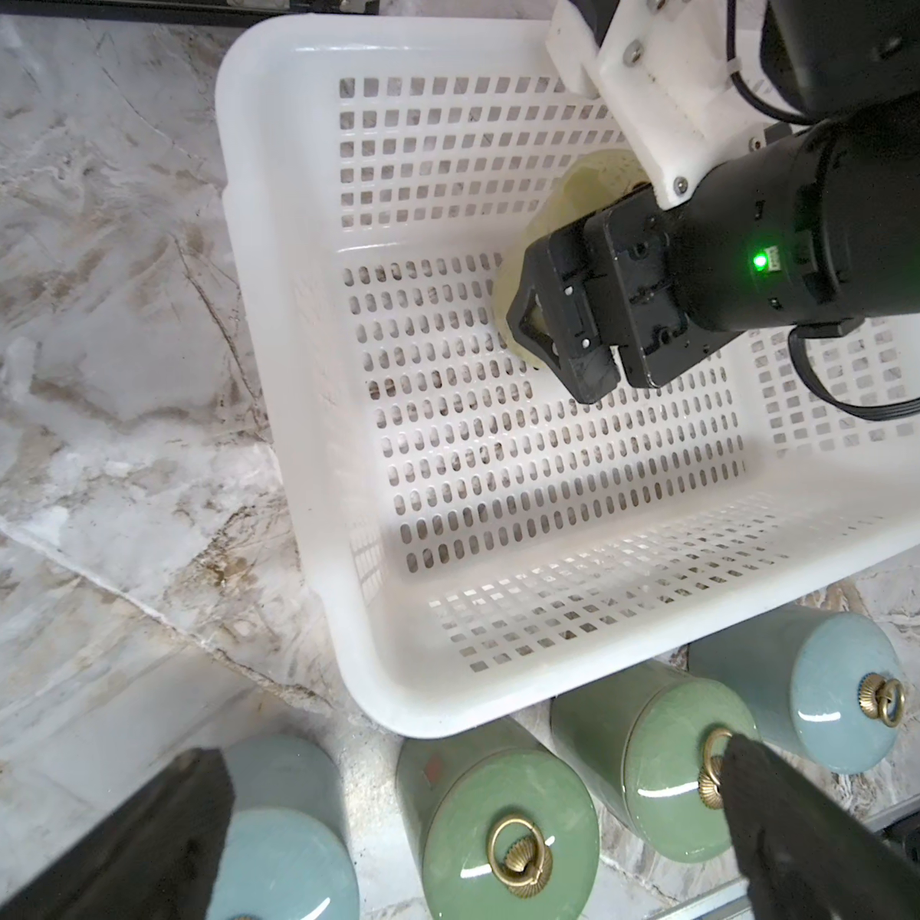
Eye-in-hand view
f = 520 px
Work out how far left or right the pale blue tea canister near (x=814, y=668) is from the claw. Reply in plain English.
The left/right gap between the gripper fingers and the pale blue tea canister near (x=814, y=668) measures 17.6 cm to the right.
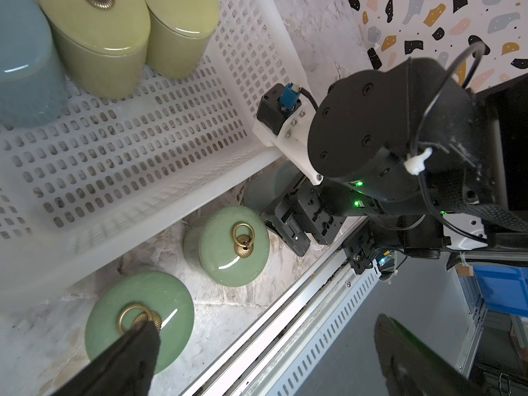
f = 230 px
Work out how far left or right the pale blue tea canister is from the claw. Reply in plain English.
The left/right gap between the gripper fingers and the pale blue tea canister measures 17.2 cm to the left.
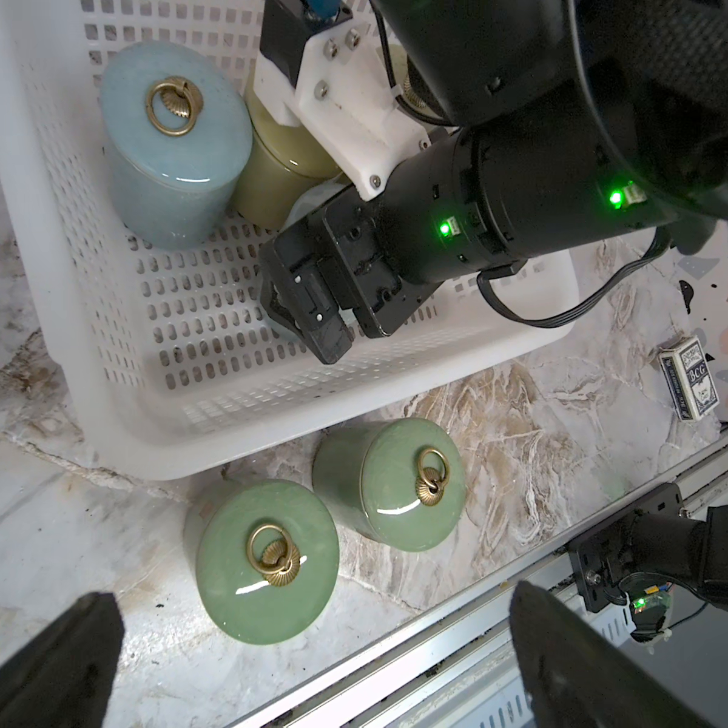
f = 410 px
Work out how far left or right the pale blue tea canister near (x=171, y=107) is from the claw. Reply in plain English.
The left/right gap between the gripper fingers and the pale blue tea canister measures 7.4 cm to the left.
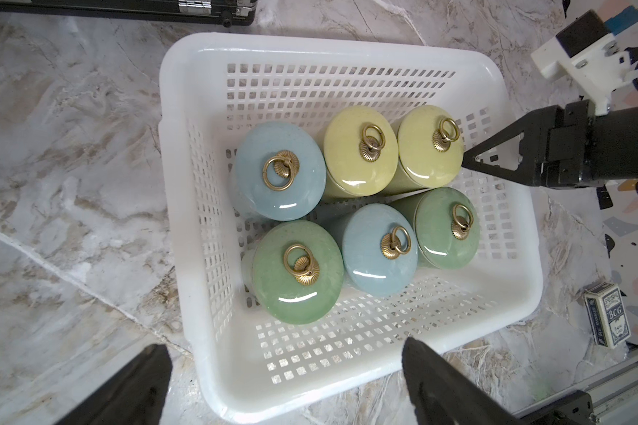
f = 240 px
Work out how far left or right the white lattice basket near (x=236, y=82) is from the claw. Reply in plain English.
The left/right gap between the gripper fingers and the white lattice basket measures 4.3 cm to the left.
